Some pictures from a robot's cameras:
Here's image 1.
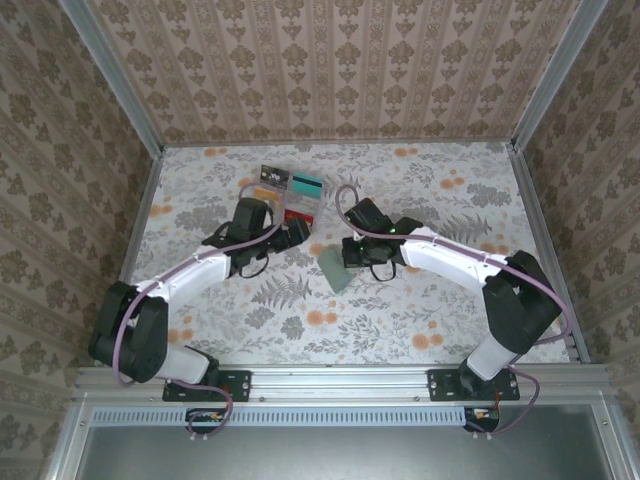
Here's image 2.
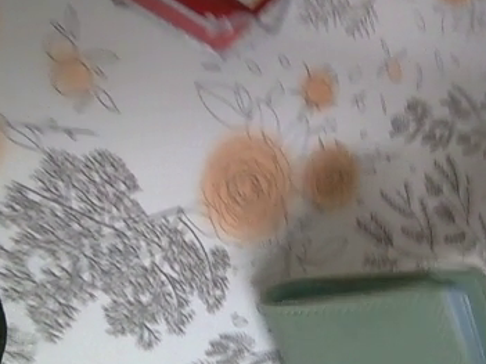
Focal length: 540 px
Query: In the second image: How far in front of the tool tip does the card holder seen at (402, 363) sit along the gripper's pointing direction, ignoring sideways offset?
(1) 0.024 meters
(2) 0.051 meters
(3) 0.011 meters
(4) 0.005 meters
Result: 2
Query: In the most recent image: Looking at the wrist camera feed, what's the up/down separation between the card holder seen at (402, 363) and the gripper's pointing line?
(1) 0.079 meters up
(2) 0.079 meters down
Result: 2
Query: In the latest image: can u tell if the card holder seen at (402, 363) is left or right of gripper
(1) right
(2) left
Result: 1
